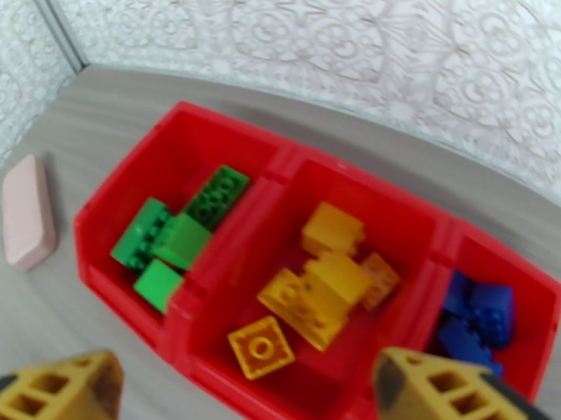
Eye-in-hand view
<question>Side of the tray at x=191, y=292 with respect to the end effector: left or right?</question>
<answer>left</answer>
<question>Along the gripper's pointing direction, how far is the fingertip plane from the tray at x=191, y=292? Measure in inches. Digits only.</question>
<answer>3.3</answer>
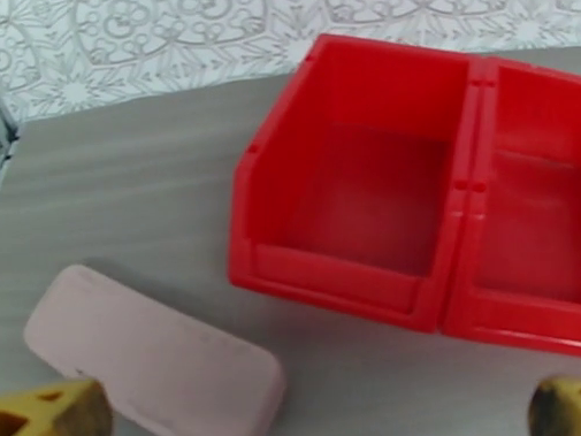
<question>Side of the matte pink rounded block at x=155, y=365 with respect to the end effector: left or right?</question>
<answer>left</answer>
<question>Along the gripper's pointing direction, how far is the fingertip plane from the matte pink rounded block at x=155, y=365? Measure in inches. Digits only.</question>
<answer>4.1</answer>
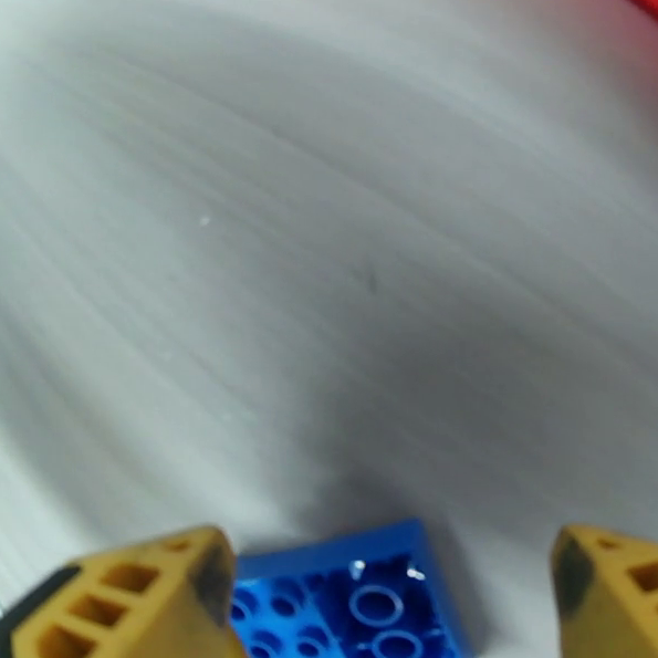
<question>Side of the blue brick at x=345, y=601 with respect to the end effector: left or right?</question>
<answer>left</answer>
